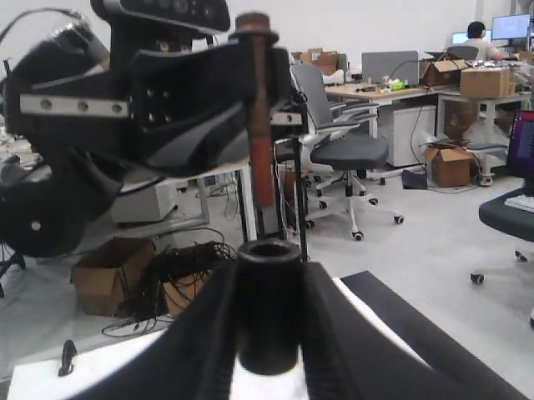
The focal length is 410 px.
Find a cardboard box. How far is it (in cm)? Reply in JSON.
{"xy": [106, 275], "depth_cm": 201.2}
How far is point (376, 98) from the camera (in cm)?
343.2
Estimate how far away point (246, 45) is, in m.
0.15
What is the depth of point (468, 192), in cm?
318.7
